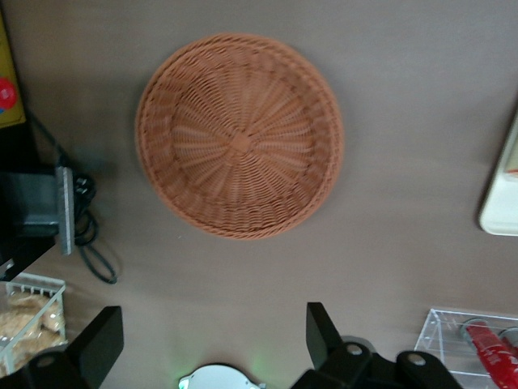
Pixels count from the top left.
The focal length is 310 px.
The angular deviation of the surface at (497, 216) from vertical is 89°.
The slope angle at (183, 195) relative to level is 51°.
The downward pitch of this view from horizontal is 66°.
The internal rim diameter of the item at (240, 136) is 11 inches.
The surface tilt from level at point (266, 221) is 53°.
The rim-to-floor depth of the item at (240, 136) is 2 inches.
